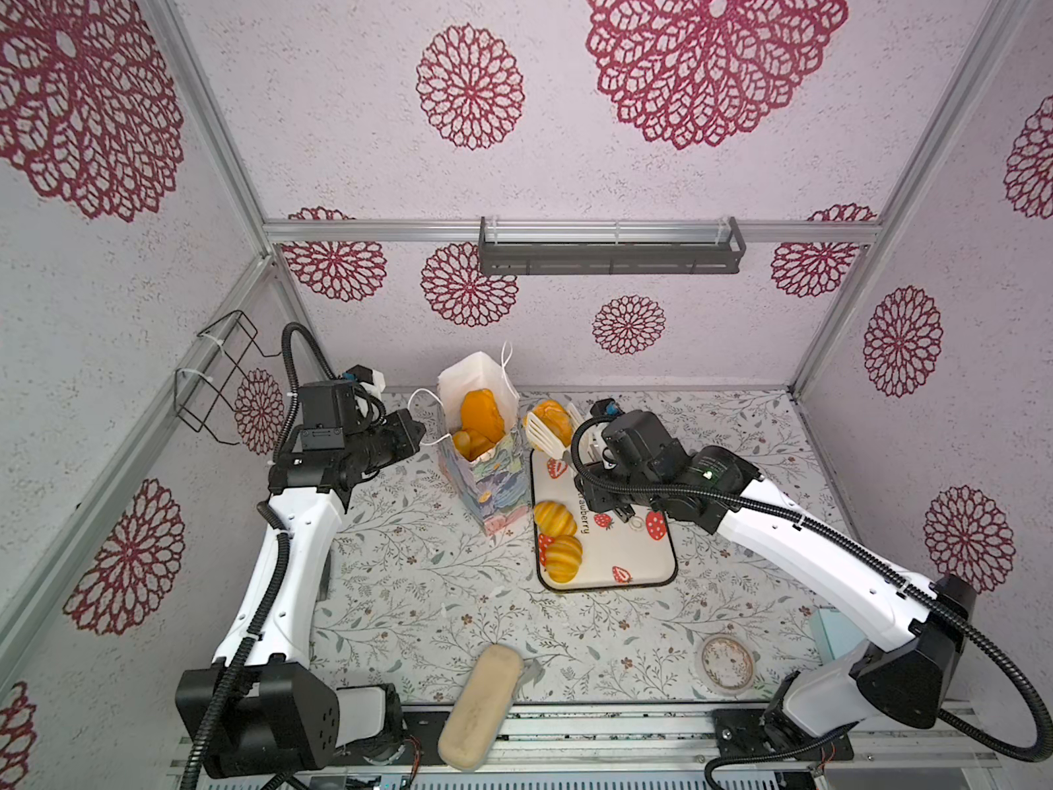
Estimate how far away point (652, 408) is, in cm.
121.3
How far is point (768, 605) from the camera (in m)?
0.895
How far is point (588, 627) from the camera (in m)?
0.871
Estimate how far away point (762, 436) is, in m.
1.154
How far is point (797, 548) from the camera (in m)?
0.464
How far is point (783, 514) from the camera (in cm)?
47.7
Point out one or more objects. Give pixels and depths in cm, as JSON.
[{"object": "beige long baguette loaf", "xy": [492, 677], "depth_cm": 79.2}, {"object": "round tape roll", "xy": [725, 664], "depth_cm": 83.2}]
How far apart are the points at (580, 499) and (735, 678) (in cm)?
42.4
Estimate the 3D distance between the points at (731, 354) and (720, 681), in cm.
74.8
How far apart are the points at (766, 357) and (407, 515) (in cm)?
93.5
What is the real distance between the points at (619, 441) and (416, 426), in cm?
35.8
